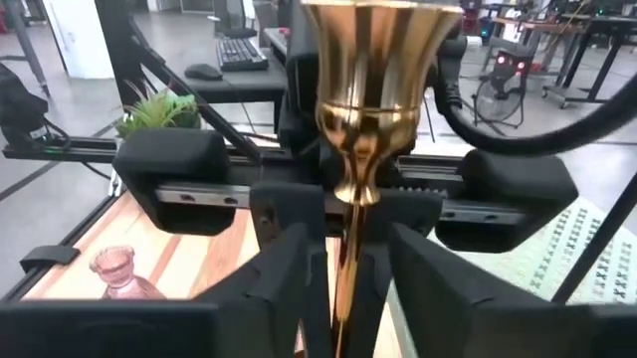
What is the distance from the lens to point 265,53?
3.840 ft

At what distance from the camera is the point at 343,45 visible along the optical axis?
80 millimetres

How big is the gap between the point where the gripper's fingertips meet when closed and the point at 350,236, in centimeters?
0.2

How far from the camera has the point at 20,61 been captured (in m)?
3.462

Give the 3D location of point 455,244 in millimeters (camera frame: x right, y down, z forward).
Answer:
(68, 32, 160)

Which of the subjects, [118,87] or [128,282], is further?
[118,87]

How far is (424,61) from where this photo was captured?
3.29 inches

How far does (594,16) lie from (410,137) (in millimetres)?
5347

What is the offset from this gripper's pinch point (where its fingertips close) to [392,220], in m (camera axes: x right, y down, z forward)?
(0.018, -0.003, 0.016)

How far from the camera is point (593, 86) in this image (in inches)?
151.55

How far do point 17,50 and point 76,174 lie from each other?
8.099 feet

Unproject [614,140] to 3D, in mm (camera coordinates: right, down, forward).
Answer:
(2763, -369, 2995)

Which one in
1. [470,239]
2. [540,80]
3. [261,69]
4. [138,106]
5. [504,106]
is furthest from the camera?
[540,80]

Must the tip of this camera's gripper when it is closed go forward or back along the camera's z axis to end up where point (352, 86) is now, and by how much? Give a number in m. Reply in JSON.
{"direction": "back", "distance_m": 0.025}

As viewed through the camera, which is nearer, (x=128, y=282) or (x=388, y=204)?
(x=388, y=204)

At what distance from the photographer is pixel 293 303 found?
79 mm

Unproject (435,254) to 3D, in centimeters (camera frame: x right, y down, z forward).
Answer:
(2.8, 1.8, 7.8)

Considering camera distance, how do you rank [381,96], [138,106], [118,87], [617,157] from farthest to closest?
1. [617,157]
2. [118,87]
3. [138,106]
4. [381,96]

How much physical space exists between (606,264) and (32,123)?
877 millimetres

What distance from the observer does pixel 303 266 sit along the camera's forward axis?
0.091 metres

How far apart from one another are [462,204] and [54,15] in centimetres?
451.6

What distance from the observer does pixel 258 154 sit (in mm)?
640

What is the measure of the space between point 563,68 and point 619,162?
2.116m

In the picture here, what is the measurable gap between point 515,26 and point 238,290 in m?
5.170

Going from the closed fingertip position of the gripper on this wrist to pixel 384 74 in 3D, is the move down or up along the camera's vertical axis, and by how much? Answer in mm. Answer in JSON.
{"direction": "up", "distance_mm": 45}

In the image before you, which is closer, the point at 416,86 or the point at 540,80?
the point at 416,86

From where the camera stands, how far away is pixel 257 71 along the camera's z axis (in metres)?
1.074
